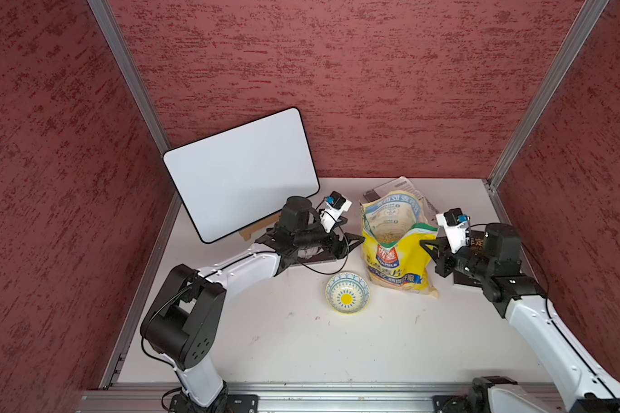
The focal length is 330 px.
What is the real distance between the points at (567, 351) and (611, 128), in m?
0.598
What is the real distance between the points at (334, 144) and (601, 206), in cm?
75.5
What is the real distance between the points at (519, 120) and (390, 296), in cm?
71.1
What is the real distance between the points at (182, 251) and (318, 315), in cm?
47.1
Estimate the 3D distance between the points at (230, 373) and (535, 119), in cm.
115.9
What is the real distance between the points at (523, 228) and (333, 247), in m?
0.737
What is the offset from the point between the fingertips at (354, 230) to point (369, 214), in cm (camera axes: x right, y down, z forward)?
3.5, -4.1, -0.8
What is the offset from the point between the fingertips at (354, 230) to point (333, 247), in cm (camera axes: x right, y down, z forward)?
-5.9, 3.5, -8.1
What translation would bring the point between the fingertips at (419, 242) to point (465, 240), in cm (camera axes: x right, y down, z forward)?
6.9, -1.4, -10.5
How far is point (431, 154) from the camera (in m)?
1.180
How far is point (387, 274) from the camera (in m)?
0.843
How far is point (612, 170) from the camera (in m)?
0.766
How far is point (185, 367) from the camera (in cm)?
46.4
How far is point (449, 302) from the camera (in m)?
0.955
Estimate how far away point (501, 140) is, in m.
1.136
